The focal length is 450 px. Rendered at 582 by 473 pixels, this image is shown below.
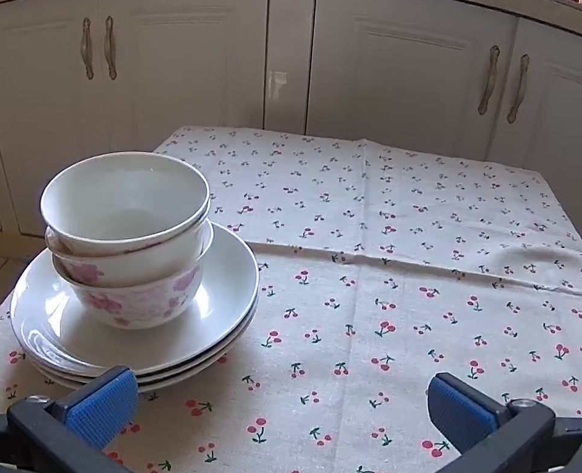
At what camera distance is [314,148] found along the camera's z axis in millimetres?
630

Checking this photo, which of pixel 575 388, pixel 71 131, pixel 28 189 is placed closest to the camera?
pixel 575 388

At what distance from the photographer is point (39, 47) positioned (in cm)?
88.5

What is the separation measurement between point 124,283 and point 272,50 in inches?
27.95

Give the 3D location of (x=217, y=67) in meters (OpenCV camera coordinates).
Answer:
(-0.148, -0.348, 0.875)

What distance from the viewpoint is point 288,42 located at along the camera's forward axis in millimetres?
827

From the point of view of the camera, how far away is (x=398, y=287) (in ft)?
1.254

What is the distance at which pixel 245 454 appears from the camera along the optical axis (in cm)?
24.4

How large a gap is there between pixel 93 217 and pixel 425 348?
259mm

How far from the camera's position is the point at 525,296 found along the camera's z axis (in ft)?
1.236

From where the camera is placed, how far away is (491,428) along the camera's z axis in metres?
0.087

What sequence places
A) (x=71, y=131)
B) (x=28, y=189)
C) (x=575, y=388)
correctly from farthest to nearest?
(x=28, y=189)
(x=71, y=131)
(x=575, y=388)

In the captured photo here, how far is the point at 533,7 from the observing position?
65.6 cm

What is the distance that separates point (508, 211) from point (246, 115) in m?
0.588

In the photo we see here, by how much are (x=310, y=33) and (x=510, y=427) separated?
2.787 feet

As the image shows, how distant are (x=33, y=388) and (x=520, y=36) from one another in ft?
3.010

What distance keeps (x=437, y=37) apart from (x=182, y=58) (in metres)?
0.510

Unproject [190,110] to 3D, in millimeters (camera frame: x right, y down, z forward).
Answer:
(-215, -274, 935)

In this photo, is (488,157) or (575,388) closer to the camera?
(575,388)

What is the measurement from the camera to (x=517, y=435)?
72 millimetres

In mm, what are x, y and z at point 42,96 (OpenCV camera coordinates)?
(-604, -354, 954)

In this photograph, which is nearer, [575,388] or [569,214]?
[575,388]

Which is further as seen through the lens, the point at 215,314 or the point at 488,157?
the point at 488,157
